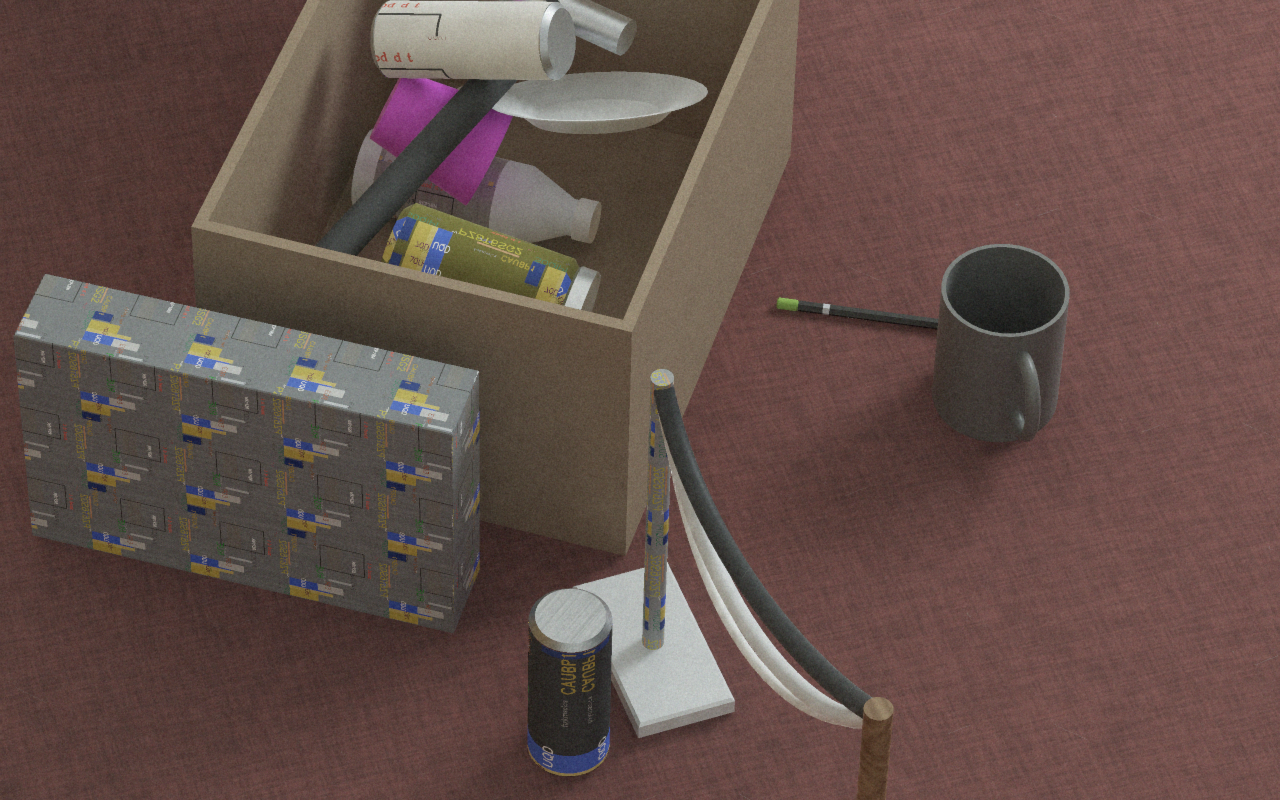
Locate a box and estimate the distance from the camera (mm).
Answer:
(250, 452), 3493 mm

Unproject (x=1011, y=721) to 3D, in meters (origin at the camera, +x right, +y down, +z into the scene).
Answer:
(0.243, 0.210, 3.530)

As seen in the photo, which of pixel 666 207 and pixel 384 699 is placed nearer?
pixel 384 699

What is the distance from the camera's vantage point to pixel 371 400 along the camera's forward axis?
344.3cm

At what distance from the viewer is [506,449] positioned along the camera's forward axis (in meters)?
3.577

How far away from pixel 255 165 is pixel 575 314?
271 millimetres

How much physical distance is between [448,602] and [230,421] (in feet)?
0.642

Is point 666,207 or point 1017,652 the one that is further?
point 666,207

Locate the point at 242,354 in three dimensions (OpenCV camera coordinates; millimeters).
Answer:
(-255, -29, 3468)

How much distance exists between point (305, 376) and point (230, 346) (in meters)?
0.055

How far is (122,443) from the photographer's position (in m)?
3.523

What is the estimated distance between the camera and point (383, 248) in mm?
3803

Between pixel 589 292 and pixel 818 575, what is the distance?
9.67 inches

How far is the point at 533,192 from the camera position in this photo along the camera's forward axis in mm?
3770

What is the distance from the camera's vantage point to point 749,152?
371.6 cm

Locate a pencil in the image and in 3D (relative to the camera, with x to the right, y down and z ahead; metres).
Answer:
(857, 313), at (0.152, -0.060, 3.765)

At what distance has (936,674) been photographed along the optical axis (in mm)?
3556

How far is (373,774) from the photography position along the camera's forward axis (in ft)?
11.450

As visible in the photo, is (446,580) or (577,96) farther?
(577,96)
